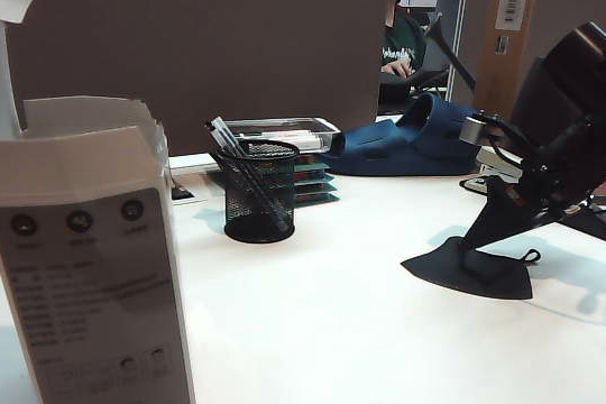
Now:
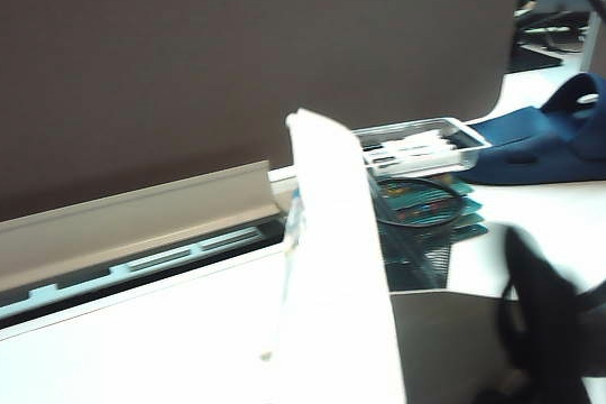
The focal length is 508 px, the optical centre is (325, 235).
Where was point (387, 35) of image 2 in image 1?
[272, 54]
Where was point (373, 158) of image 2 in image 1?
[251, 140]
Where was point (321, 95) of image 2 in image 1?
[216, 97]
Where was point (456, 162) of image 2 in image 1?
[318, 146]
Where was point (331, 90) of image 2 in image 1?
[225, 93]
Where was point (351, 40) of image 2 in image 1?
[241, 55]
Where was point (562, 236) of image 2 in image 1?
[396, 204]
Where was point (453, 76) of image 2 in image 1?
[332, 96]
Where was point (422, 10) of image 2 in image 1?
[301, 38]
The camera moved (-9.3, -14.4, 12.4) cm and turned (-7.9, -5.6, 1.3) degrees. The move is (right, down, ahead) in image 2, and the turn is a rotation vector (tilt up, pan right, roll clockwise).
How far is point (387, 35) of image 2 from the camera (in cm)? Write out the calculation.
In image 1: (272, 54)
Lens distortion: small
Without the rotation = (272, 54) rotated by (7.9, 5.6, -1.3) degrees = (315, -27)
Shift in x = 315 - 387 = -72 px
Pixels from centre = 315 - 325 = -10 px
Depth = (focal length * move right - pixels from centre * move ahead) / shift = (508 * (-9.3) - (-10) * 12.4) / (-72) = (-4724.4 - (-124)) / (-72) = -4600.4 / (-72) = 63.9 cm
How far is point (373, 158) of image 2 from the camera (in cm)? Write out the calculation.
In image 1: (251, 140)
Lens distortion: small
Without the rotation = (251, 140) rotated by (7.9, 5.6, -1.3) degrees = (296, 68)
Shift in y = 68 - 158 = -90 px
Pixels from centre = 68 - 235 = -167 px
Depth = (focal length * move down - pixels from centre * move ahead) / shift = (508 * (-14.4) - (-167) * 12.4) / (-90) = (-7315.2 - (-2070.8)) / (-90) = -5244.4 / (-90) = 58.3 cm
